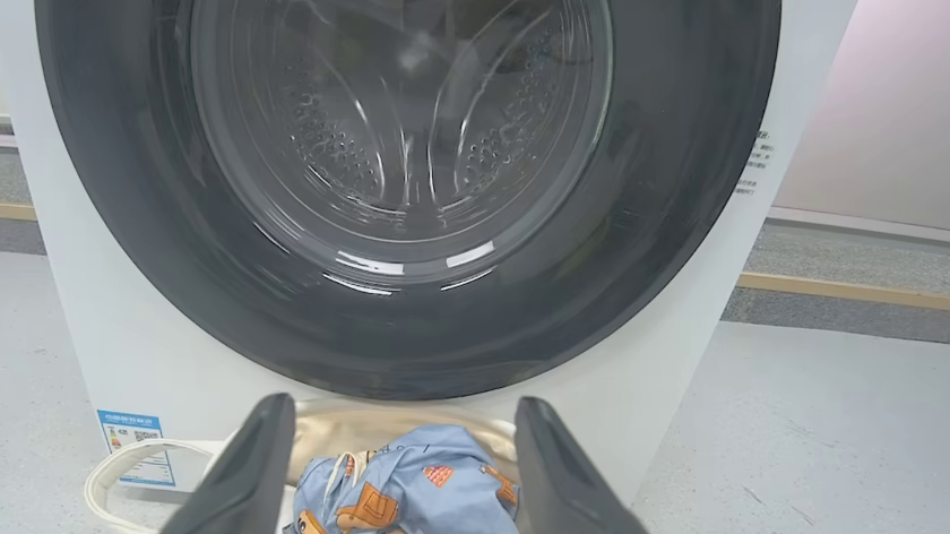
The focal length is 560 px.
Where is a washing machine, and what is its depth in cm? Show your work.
Pixel: (407, 170)
Edges: (41, 227), (759, 227)
Span in pixels = 759 - 41 = 718 px
True span ~ 60.6 cm
Depth = focal length * true span / span in pixels = 560 * 60.6 / 718 = 47.3 cm
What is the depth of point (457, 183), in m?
0.471
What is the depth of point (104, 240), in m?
0.485
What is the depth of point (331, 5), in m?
0.402
